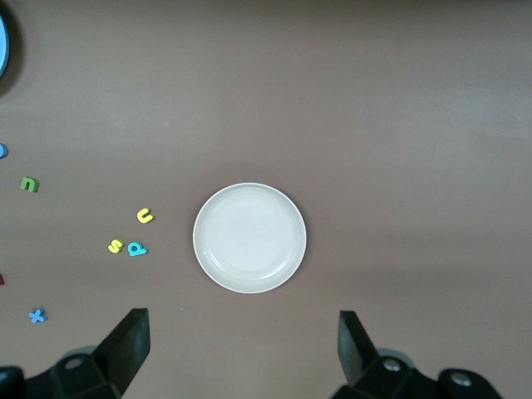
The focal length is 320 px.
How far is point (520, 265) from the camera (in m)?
0.576
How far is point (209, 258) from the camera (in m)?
0.580
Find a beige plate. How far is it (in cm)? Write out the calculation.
Position in the image: (248, 238)
Edge pixels: (193, 238), (307, 238)
Apparent size = 307 - 193 = 114 px
Physical size ~ 20.0 cm
Distance from the camera = focal length * physical size / apparent size = 320 * 20.0 / 114 = 56.1 cm
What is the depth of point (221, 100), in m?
0.557
